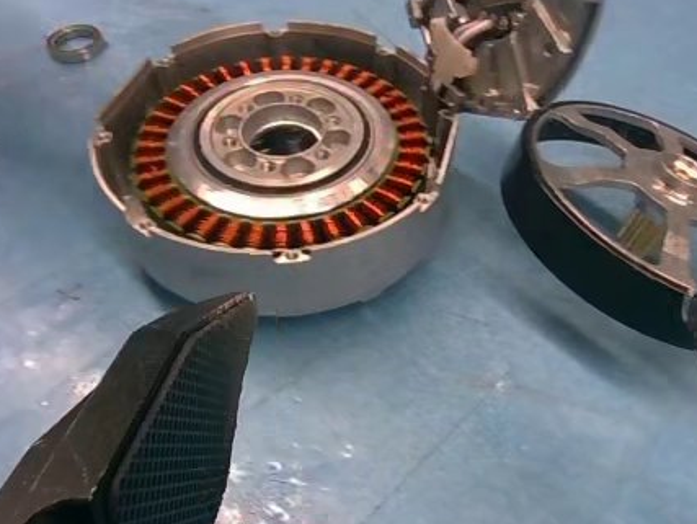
### Which one is more distant from the lens: the spot at (185, 222) or the spot at (105, 49)?
It would be the spot at (105, 49).

### Is the motor housing at (278, 162) at less than 42 centimetres from the camera? (yes/no)
yes

### what depth is the spot at (353, 394) at
Its depth is about 16.1 centimetres.

### the camera and the spot at (286, 310) less than 24 centimetres apart? (yes/no)
yes

### From this vantage point, how far off is the spot at (340, 289)?
Roughly 15.8 centimetres from the viewpoint.

### How far away from the viewer does the spot at (118, 294) sit?
Close to 18.0 centimetres.

